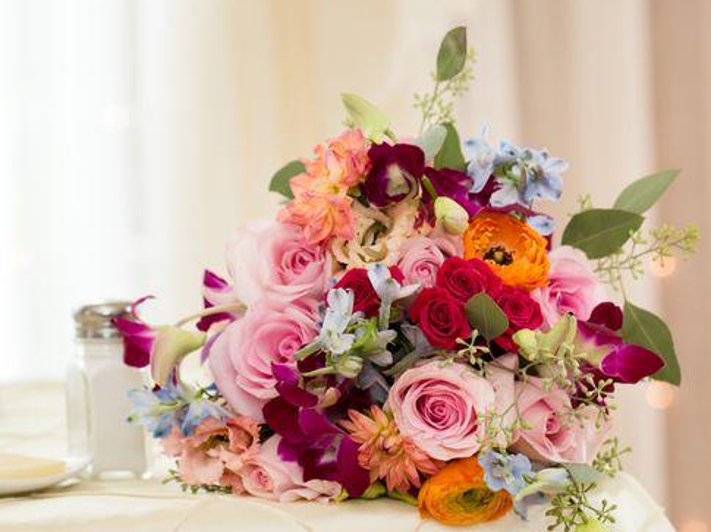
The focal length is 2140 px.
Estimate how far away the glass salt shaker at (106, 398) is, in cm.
121.9
